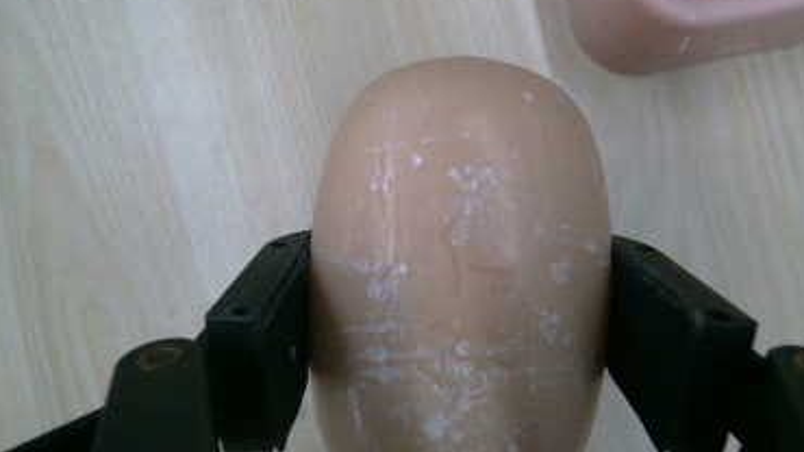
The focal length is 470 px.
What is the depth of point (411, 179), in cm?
7.3
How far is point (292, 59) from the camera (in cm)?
14.9
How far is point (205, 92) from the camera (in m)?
0.149
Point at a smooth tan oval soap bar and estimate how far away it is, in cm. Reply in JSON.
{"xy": [461, 272], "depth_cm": 7.1}
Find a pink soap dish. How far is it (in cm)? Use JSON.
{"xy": [663, 18], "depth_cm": 11.8}
